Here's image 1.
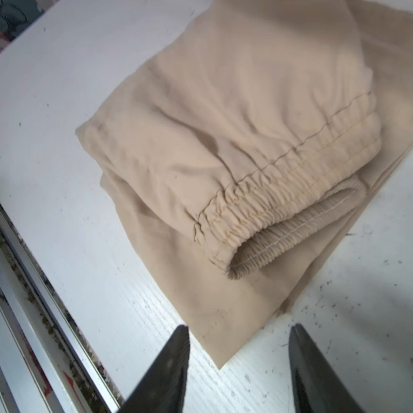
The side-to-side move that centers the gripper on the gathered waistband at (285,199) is 3.4 cm to the right.
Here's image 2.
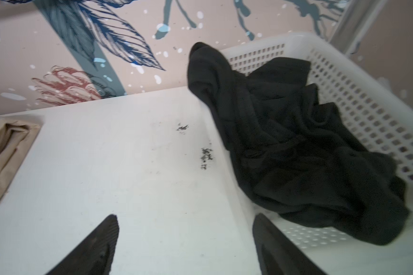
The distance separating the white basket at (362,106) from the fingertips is 33.7 cm.
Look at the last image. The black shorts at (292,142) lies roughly 25.9 cm from the fingertips.
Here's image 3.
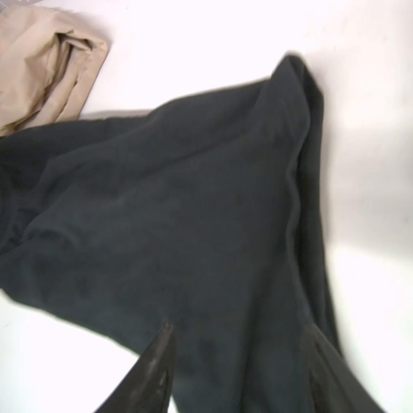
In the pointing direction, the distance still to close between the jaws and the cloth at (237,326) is 8.0 cm.
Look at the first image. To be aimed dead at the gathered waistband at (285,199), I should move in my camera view up.
